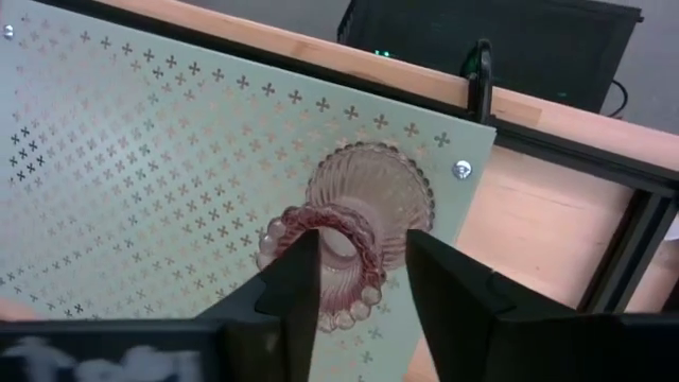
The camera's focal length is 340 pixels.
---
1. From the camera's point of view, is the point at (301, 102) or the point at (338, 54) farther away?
point at (338, 54)
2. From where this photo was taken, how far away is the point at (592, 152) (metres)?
0.254
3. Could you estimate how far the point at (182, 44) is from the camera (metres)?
0.194
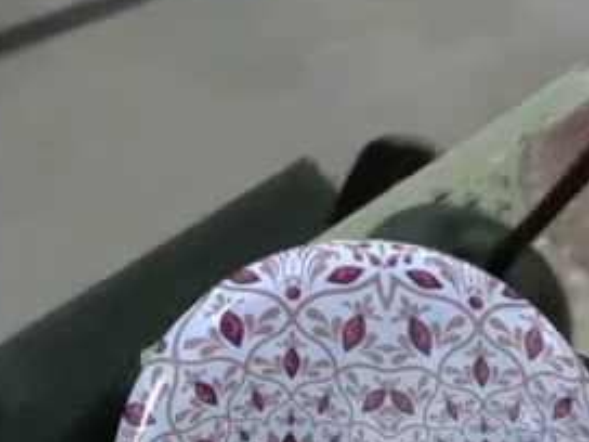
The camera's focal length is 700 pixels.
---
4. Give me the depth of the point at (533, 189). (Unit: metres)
0.242
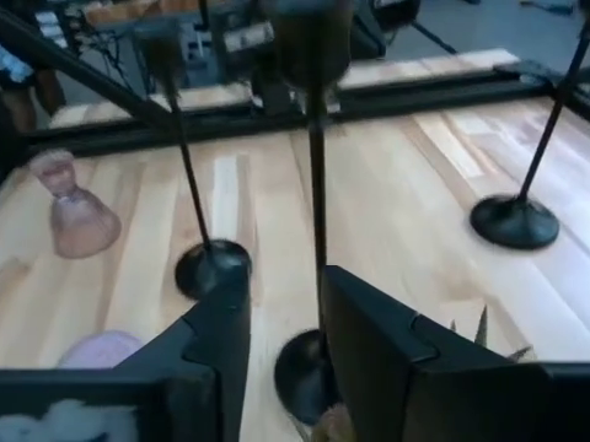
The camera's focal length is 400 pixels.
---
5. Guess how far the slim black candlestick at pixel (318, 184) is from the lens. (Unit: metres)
0.165
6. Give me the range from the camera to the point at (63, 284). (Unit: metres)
0.343
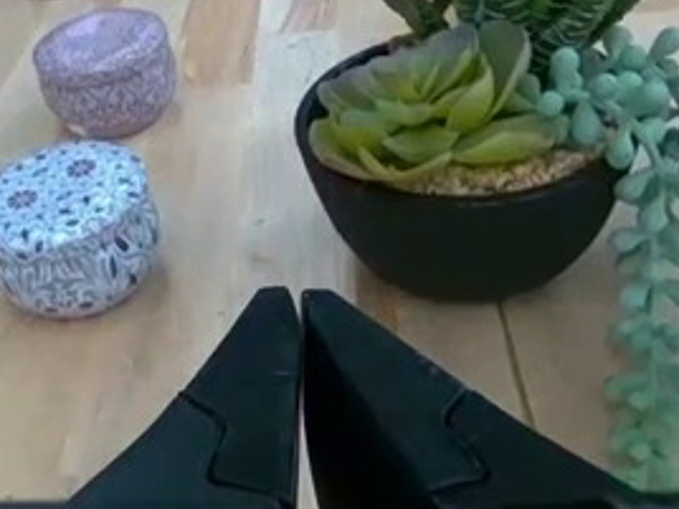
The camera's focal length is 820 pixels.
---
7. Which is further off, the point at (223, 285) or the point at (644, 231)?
point at (223, 285)
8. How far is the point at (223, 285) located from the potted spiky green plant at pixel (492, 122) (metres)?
0.111
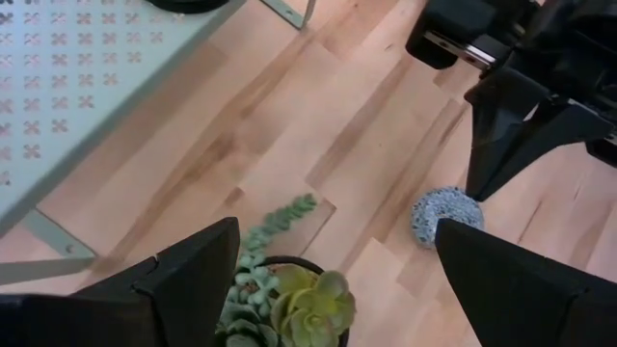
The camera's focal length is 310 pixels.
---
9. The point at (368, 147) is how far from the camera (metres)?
0.331
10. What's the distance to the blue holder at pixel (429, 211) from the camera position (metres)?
0.288
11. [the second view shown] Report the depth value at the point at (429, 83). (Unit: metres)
1.715
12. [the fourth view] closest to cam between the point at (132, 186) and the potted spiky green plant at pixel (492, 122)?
potted spiky green plant at pixel (492, 122)
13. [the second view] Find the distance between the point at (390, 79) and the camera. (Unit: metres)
1.698
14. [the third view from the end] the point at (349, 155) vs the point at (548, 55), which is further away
point at (548, 55)
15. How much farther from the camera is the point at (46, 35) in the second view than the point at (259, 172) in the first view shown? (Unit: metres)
1.377
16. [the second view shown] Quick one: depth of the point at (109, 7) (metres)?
1.664
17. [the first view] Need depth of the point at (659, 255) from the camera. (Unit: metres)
0.266
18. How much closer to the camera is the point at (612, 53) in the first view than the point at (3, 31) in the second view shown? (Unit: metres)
1.040
